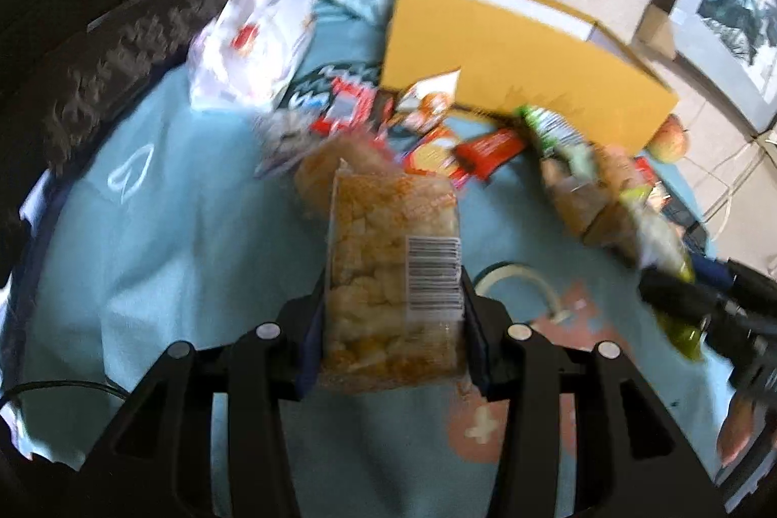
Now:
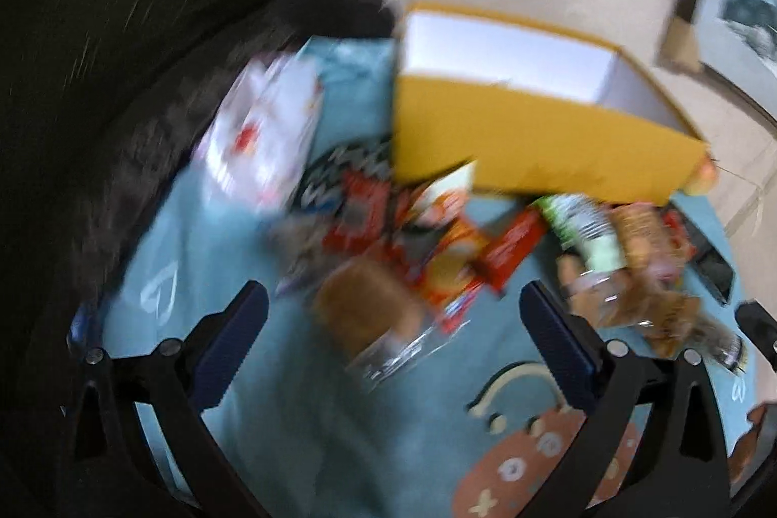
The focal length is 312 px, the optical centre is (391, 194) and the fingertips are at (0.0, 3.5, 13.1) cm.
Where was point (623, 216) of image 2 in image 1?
[599, 149]
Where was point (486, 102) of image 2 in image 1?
[476, 17]
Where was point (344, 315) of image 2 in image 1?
[330, 180]
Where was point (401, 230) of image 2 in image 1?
[386, 129]
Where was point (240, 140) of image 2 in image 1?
[239, 36]
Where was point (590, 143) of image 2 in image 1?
[568, 70]
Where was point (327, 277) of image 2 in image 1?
[312, 148]
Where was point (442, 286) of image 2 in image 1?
[428, 167]
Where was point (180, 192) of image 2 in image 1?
[169, 85]
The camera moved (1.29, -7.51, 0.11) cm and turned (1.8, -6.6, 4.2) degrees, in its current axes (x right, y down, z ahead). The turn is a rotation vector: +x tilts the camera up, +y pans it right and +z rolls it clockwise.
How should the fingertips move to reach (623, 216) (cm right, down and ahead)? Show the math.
In image 1: (599, 149)
Lens distortion: too large to triangulate
Depth by eye: about 23.7 cm
Right of the camera: about 22.2 cm
Down from the camera: about 2.1 cm
Offset = (right, down, depth) - fingertips = (22.2, 2.1, 23.7) - (0.0, 3.5, 13.1) = (22.2, -1.4, 10.6) cm
Is that point where the fingertips would close? no
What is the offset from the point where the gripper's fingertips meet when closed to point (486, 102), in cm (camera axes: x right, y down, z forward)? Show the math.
In image 1: (476, 17)
Lens distortion: too large to triangulate
Depth by eye: about 20.4 cm
Right of the camera: about 6.7 cm
Down from the camera: about -6.4 cm
Offset = (right, down, depth) - fingertips = (6.7, -6.4, 20.4) - (0.0, 3.5, 13.1) = (6.7, -9.9, 7.3) cm
Is that point where the fingertips would close? no
